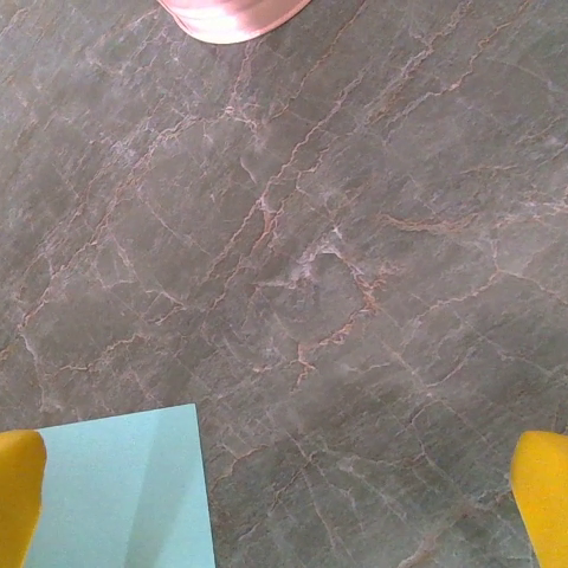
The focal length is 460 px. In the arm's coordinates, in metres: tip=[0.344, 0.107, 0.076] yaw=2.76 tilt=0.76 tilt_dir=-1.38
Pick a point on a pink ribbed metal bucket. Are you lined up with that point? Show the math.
Pink ribbed metal bucket: at (210, 20)
Going straight down, the gripper lands at: (370, 418)
Error right in the image ≈ -0.055 m
Error up in the image ≈ 0.150 m
Image right, in the arm's axes = (cos(yaw), sin(yaw)) = (cos(2.76), sin(2.76)) = (-0.928, 0.372)
Image up, in the arm's axes = (-sin(yaw), cos(yaw)) = (-0.372, -0.928)
Move = error right · image right + error up · image up = -0.055 · (-0.928, 0.372) + 0.150 · (-0.372, -0.928) = (-0.005, -0.160) m
Goal = tip + move = (0.344, 0.107) + (-0.005, -0.160) = (0.339, -0.053) m
Length of the move = √((-0.005)² + (-0.160)²) = 0.160 m
Lined up (within 0.02 m)? 0.160 ≥ 0.02, so no
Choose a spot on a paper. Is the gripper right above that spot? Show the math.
Paper: at (126, 503)
Going straight down, the gripper lands at: (370, 418)
Error right in the image ≈ -0.100 m
Error up in the image ≈ -0.039 m
Image right, in the arm's axes = (cos(yaw), sin(yaw)) = (cos(2.76), sin(2.76)) = (-0.928, 0.372)
Image up, in the arm's axes = (-sin(yaw), cos(yaw)) = (-0.372, -0.928)
Move = error right · image right + error up · image up = -0.100 · (-0.928, 0.372) + (-0.039) · (-0.372, -0.928) = (0.107, -0.001) m
Goal = tip + move = (0.344, 0.107) + (0.107, -0.001) = (0.451, 0.106) m
Length of the move = √(0.107² + (-0.001)²) = 0.107 m
Lined up (within 0.02 m)? 0.107 ≥ 0.02, so no
